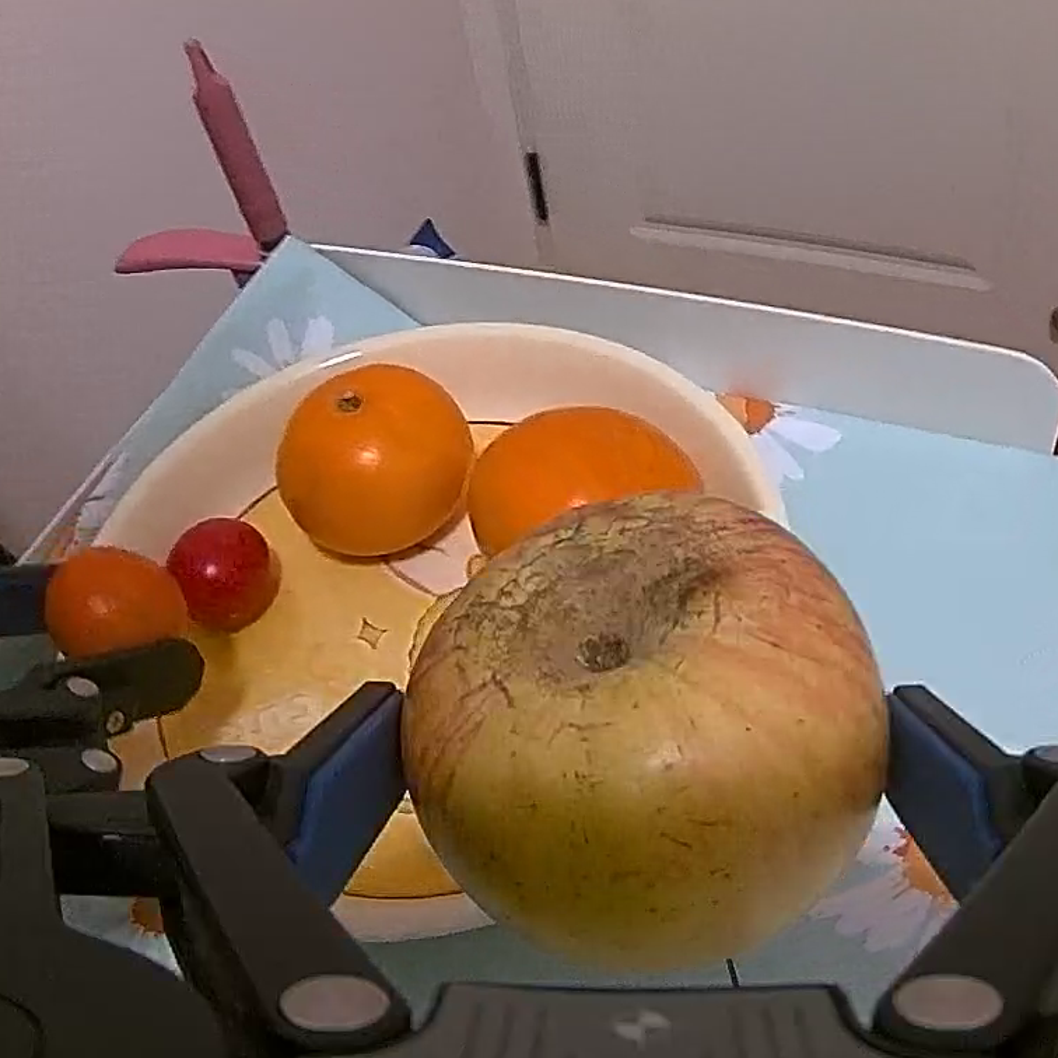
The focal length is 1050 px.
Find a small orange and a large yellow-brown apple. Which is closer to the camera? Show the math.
Small orange: pixel (370, 468), depth: about 28.4 cm
Large yellow-brown apple: pixel (641, 707), depth: about 11.3 cm
Compare the depths: 11.3 < 28.4
Closer to the camera: large yellow-brown apple
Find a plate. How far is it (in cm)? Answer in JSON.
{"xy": [346, 626], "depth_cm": 29.0}
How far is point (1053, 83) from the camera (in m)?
1.057
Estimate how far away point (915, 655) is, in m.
0.273
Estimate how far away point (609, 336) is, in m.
0.347
